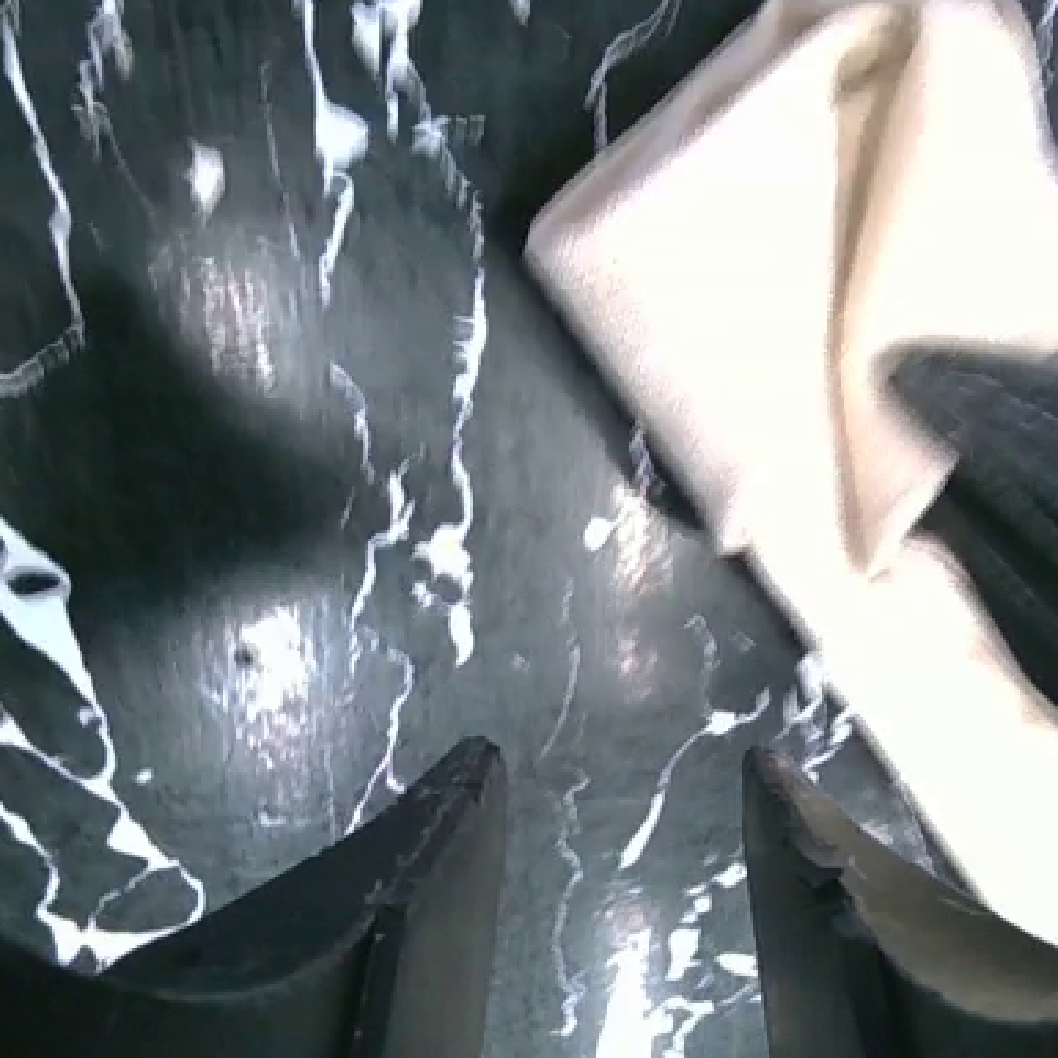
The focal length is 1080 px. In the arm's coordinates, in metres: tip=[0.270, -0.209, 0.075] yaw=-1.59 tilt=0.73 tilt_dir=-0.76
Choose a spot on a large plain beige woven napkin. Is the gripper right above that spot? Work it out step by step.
Large plain beige woven napkin: pixel (850, 190)
Going straight down, the gripper lands at: (456, 627)
Error right in the picture: about 0.069 m
Error up in the picture: about 0.078 m
Picture right, in the arm's axes = (cos(yaw), sin(yaw)) = (cos(-1.59), sin(-1.59)) = (-0.019, -1.000)
Picture up, in the arm's axes = (-sin(yaw), cos(yaw)) = (1.000, -0.019)
Move = error right * picture right + error up * picture up = 0.069 * (-0.019, -1.000) + 0.078 * (1.000, -0.019) = (0.077, -0.070) m
Goal = tip + move = (0.270, -0.209) + (0.077, -0.070) = (0.347, -0.279) m
Length of the move = sqrt(0.077^2 + (-0.070)^2) = 0.104 m
Lined up (within 0.02 m)? 0.104 >= 0.02, so no
